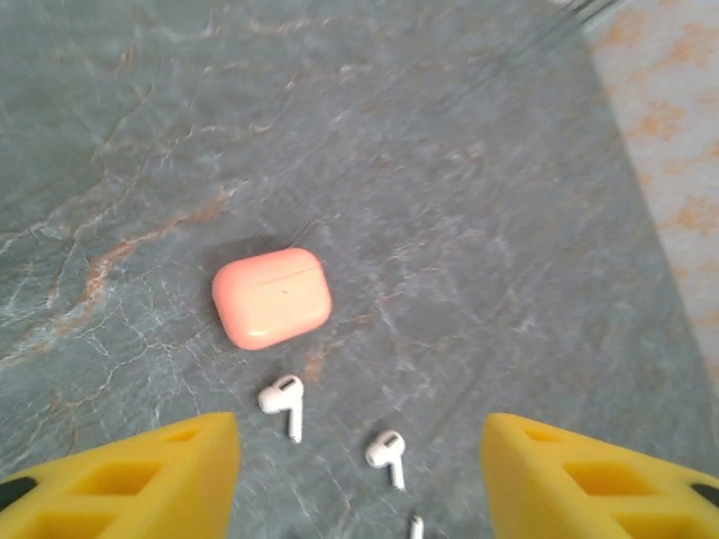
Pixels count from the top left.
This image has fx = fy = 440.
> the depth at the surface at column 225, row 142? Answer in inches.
Roughly 9.7 inches from the viewpoint.
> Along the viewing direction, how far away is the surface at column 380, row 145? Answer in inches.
12.5 inches or so.
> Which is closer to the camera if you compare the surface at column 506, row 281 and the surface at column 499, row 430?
The surface at column 499, row 430 is nearer.
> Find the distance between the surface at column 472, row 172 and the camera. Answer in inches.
Roughly 14.7 inches from the viewpoint.
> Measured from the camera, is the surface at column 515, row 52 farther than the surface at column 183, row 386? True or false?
True.
